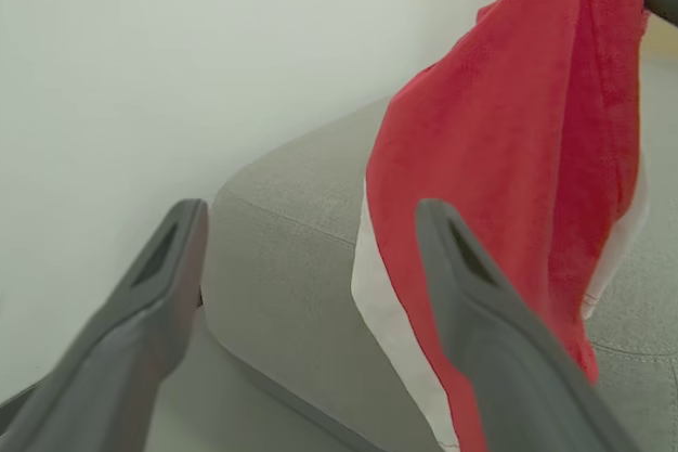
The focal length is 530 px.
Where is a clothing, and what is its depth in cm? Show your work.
Pixel: (507, 140)
Edges: (371, 153), (632, 235)
Span in the image = sqrt((632 - 371)**2 + (235 - 153)**2) = 274 px
Physical span ~ 14.6 cm
Distance = focal length * physical span / span in the image = 530 * 14.6 / 274 = 28.2 cm
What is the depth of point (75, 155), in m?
0.726
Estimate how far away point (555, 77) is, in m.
0.244
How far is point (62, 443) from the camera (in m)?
0.060
